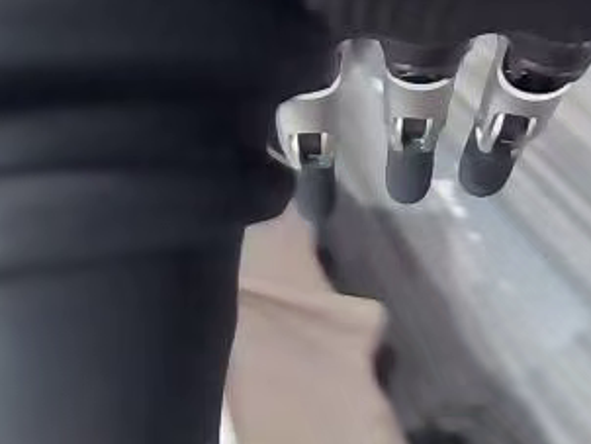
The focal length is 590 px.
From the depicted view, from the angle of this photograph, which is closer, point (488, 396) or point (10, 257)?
point (10, 257)

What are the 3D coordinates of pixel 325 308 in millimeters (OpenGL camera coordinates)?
(35, -100, -678)

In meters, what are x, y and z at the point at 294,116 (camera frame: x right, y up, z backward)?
(0.000, 0.024, -0.142)

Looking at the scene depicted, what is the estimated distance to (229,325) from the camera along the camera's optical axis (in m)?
0.071

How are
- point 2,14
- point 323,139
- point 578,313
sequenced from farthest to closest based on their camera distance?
point 578,313 > point 323,139 > point 2,14

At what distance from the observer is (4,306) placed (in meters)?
0.055

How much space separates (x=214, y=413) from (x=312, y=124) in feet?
0.305

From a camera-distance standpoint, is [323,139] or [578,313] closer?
[323,139]

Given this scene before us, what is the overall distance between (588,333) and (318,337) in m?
0.321

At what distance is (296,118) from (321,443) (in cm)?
36.6

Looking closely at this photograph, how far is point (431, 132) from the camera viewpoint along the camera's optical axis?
0.166 m

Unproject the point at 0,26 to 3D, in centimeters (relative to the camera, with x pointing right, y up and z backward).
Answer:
(-2.2, 1.4, -5.0)

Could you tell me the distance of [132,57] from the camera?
53 mm

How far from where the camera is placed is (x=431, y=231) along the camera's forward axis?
0.904 m

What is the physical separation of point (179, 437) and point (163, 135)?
0.033 metres

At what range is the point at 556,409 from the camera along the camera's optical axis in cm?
63.9

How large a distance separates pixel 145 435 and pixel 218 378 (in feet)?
0.037

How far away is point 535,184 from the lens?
793 mm

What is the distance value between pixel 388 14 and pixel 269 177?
2.8cm

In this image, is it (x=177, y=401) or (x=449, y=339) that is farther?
(x=449, y=339)

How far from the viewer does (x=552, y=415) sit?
2.099ft

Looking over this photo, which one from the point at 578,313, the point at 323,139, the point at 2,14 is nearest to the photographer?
the point at 2,14

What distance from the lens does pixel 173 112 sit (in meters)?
0.057
